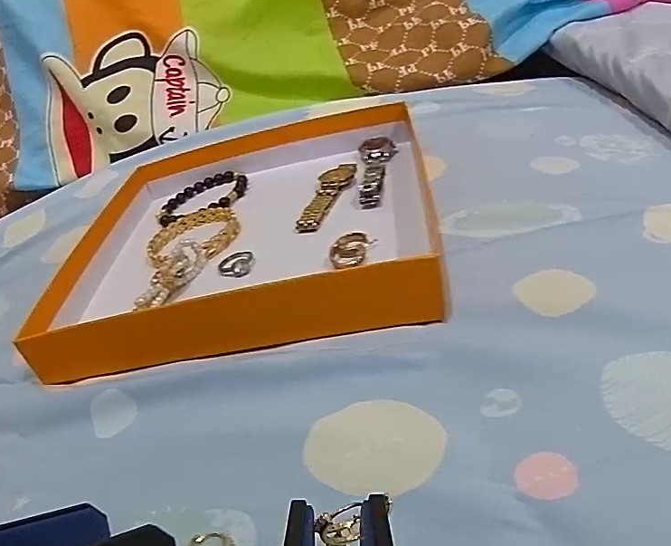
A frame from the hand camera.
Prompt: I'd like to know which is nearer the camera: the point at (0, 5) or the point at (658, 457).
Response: Looks like the point at (658, 457).

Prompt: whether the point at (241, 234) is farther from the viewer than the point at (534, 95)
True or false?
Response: False

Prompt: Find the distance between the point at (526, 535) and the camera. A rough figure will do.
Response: Looks like 142 millimeters.

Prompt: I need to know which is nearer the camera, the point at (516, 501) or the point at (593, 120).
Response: The point at (516, 501) is closer.

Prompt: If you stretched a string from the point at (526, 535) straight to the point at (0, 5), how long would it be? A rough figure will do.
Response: roughly 729 millimeters

